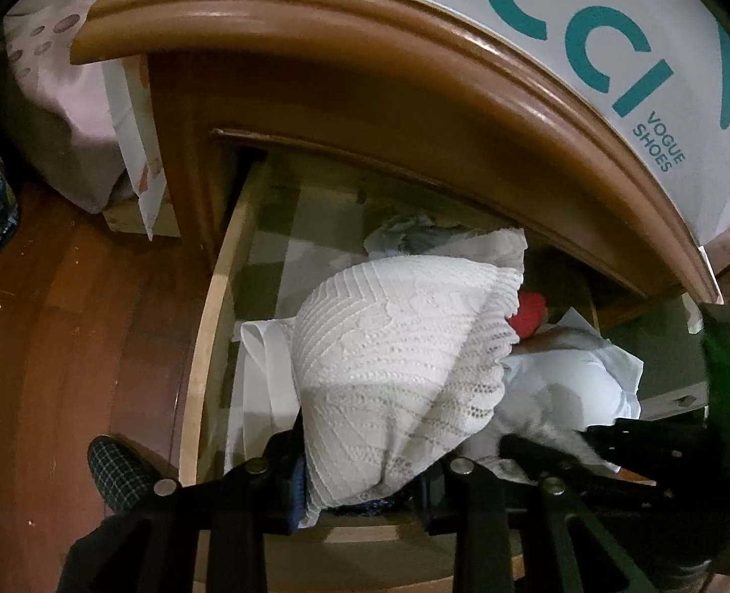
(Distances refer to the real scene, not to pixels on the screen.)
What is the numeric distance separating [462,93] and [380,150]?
5.1 cm

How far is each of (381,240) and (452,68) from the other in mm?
206

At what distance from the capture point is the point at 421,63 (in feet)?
0.252

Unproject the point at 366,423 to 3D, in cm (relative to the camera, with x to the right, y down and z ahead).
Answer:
(0.1, 4.0, 9.2)

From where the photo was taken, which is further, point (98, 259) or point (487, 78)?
point (98, 259)

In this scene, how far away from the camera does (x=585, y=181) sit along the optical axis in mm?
105

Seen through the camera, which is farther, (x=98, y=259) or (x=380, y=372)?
(x=98, y=259)

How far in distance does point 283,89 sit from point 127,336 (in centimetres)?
51.0

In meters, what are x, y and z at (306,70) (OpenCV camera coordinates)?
(-0.020, -0.082, 0.089)

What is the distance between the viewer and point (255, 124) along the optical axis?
0.383ft

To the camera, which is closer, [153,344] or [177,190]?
[177,190]

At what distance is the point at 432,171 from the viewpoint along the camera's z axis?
0.135 m

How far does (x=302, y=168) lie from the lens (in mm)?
272

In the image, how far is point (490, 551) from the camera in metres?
0.049

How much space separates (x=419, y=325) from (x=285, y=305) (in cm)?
17.8

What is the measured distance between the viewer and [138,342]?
0.420 meters

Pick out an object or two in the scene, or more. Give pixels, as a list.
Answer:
- wooden drawer (212, 298)
- white shoe box (617, 50)
- white lace knitted garment (399, 353)

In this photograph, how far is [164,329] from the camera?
44.5cm
